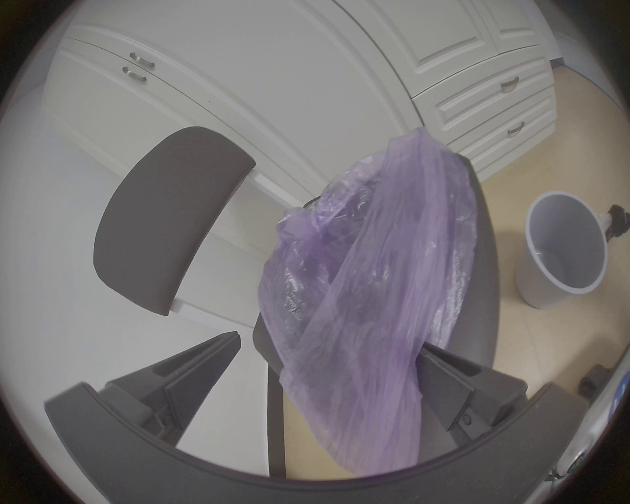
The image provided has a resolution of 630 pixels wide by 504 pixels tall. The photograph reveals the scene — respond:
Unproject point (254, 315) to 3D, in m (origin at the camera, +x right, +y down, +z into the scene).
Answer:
(-0.314, 0.327, 0.828)

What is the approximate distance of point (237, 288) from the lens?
828 mm

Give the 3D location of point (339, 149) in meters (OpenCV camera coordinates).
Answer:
(0.068, -0.284, 0.421)

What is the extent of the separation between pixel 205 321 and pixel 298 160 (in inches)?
17.87

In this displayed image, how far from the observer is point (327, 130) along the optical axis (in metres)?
0.38

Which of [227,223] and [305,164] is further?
[227,223]

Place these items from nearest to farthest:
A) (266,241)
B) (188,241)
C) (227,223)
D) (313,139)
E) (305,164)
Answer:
(188,241) < (313,139) < (305,164) < (227,223) < (266,241)

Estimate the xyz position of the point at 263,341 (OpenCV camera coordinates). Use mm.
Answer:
(-95, 164, 285)

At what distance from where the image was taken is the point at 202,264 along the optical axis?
2.376ft

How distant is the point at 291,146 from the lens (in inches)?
16.05

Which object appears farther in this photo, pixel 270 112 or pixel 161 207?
pixel 270 112

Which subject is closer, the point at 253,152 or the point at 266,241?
the point at 253,152

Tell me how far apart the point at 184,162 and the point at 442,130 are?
0.66m

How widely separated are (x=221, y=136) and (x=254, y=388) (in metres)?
0.93

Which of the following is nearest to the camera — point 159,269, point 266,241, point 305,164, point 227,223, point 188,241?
point 159,269

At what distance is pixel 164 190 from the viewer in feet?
0.78

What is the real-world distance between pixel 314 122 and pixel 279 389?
41.56 inches

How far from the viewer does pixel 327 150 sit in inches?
16.60

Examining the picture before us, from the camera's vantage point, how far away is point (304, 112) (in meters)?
0.34

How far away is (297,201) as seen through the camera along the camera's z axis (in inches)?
17.35

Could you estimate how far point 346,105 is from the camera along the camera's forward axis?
33.1 cm

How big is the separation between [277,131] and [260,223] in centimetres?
32.6
